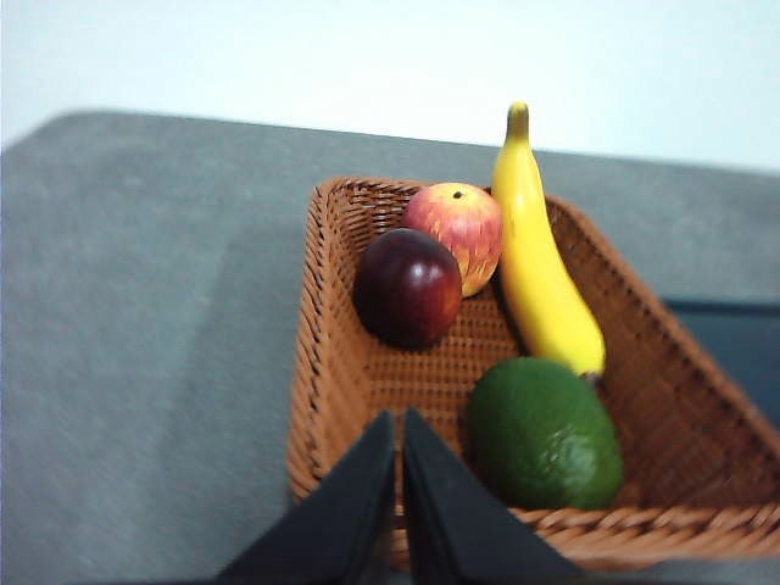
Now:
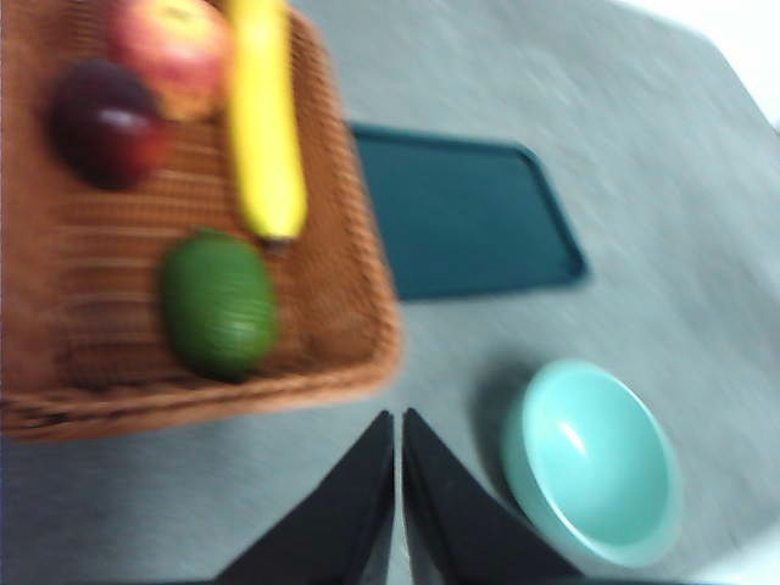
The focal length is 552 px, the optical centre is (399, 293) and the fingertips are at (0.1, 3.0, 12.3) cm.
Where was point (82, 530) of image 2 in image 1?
out of view
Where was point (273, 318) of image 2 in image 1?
[614, 446]
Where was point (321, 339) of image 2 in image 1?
[673, 489]
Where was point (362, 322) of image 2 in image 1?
[741, 458]
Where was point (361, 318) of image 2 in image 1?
[737, 454]
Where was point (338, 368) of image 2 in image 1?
[730, 509]
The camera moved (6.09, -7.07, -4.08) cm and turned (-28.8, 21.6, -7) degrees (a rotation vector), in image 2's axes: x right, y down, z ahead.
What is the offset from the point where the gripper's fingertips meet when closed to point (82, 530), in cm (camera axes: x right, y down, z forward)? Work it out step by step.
Match in image 1: out of view, so can't triangulate
Estimated depth ~ 25.1 cm
Right of the camera = (x - centre x) * depth / focal length = (82 - 399) * 25.1 / 552 = -14.4 cm
Down from the camera = (y - centre y) * depth / focal length = (530 - 293) * 25.1 / 552 = 10.8 cm
Offset = (right, down, depth) - fingertips = (-14.4, 10.8, 25.1) - (0.1, 3.0, 12.3) = (-14.5, 7.8, 12.8) cm
Is that point where the fingertips would close? no
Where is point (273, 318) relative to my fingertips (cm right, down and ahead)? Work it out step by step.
Match in image 1: (614, 446)
Lens distortion: small
Without the rotation = (614, 446) rotated by (28.8, -21.6, 7) degrees = (389, 170)
Disparity in y = 170 - 318 = -148 px
Pixels from centre = 170 - 293 = -123 px
Depth = (focal length * move down - pixels from centre * move ahead) / disparity = (552 * (-7.07) - (-123) * (-4.08)) / (-148) = (-3902.64 - 501.84) / (-148) = -4404.48 / (-148) = 29.8 cm
Right of the camera = (x - centre x) * depth / focal length = (273 - 399) * 29.8 / 552 = -6.8 cm
Down from the camera = (y - centre y) * depth / focal length = (318 - 293) * 29.8 / 552 = 1.3 cm
Offset = (right, down, depth) - fingertips = (-6.8, 1.3, 29.8) - (0.1, 3.0, 12.3) = (-6.9, -1.7, 17.5) cm
Is that point where the fingertips would close? no
